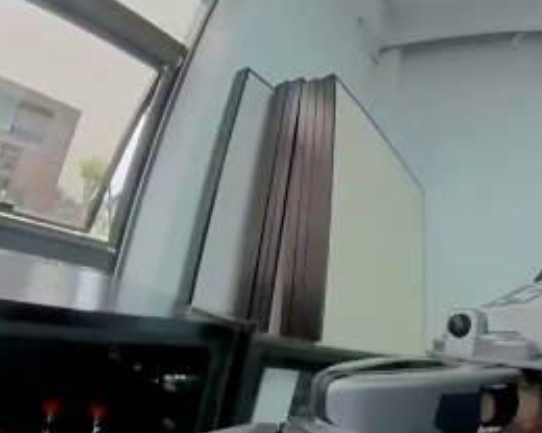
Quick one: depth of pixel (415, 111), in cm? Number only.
172
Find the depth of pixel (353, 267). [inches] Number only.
34
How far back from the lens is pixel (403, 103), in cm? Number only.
178
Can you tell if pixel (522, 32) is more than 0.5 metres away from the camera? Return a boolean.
True
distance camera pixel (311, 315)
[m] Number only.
0.71
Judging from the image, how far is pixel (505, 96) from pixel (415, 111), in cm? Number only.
49
